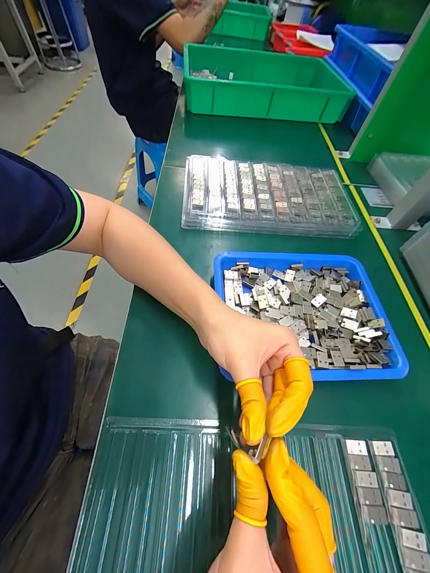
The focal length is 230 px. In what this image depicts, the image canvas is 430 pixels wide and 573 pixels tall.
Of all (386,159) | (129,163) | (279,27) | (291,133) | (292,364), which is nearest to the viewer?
(292,364)

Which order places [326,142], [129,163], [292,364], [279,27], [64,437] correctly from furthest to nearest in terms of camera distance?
[129,163]
[279,27]
[326,142]
[64,437]
[292,364]

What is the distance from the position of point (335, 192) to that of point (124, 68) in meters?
0.98

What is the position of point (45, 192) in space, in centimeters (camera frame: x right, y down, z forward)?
(-16.4, -9.1, 22.6)

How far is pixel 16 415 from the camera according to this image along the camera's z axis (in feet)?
0.86

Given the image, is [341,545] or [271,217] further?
[271,217]

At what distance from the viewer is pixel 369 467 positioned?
0.22 m

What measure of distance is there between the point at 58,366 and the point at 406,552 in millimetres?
445

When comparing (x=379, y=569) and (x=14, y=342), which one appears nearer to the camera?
(x=379, y=569)

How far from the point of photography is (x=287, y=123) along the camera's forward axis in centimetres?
65.2

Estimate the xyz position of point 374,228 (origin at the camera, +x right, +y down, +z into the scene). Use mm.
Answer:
(283, -102, 416)

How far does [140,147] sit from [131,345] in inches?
50.28

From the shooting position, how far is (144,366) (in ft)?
0.89

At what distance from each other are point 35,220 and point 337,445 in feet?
1.18

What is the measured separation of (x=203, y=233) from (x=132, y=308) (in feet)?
0.57

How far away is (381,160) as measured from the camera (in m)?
0.51

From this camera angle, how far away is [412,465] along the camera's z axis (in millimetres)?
244

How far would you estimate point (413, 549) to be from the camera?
0.19m

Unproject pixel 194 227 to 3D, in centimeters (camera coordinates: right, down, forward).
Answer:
(-3.3, -9.6, 38.0)

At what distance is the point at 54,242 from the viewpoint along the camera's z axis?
263mm

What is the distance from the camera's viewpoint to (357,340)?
0.922ft

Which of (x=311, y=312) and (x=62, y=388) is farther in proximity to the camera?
(x=62, y=388)

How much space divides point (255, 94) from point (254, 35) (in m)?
0.86
